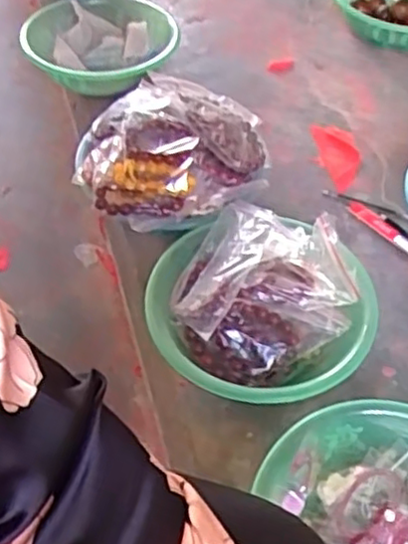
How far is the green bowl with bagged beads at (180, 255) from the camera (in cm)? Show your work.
Edges: (144, 313), (379, 313)
Real size ≈ 25.2 cm
Size in pixels = 379 - 144 = 235 px
Focal length ≈ 680 px
Depth = focal length * real size / size in pixels = 680 * 25.2 / 235 = 72.9 cm
